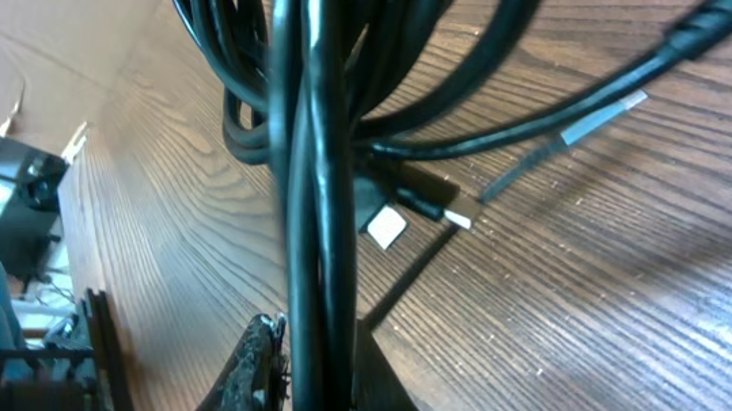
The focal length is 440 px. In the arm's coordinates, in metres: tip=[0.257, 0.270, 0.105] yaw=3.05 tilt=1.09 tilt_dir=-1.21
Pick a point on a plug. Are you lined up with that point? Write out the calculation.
Plug: pixel (428, 198)
Spot straight below the gripper: (518, 377)
Offset right in the image ≈ -0.029 m
Offset up in the image ≈ 0.089 m
Image right, in the arm's axes = (cos(yaw), sin(yaw)) = (cos(3.05), sin(3.05)) = (-0.996, 0.091)
Image up, in the arm's axes = (-sin(yaw), cos(yaw)) = (-0.091, -0.996)
Move = offset right × image right + offset up × image up = -0.029 × (-0.996, 0.091) + 0.089 × (-0.091, -0.996) = (0.021, -0.091) m
New position = tip + move = (0.257, 0.270) + (0.021, -0.091) = (0.278, 0.179) m
Distance to move = √(0.021² + (-0.091)²) = 0.093 m
Lined up (within 0.02 m)? 0.093 ≥ 0.02, so no
